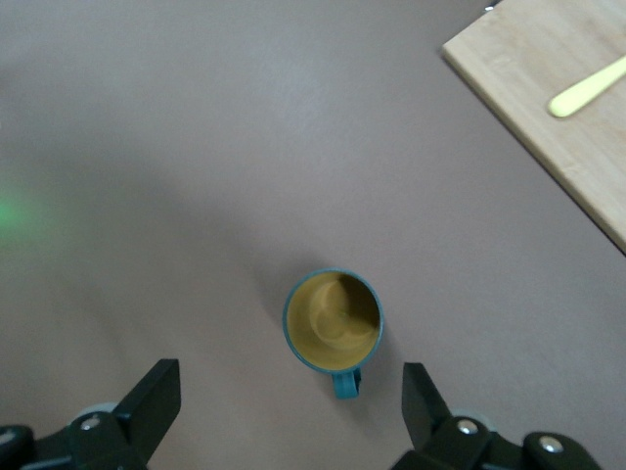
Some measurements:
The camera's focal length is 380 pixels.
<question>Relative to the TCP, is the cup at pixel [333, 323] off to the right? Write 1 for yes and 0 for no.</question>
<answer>1</answer>
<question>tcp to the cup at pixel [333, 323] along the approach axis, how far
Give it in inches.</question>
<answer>approximately 8.9 inches</answer>
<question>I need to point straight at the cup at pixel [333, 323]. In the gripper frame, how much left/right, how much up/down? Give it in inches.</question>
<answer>1.1 inches to the right, 1.8 inches down</answer>
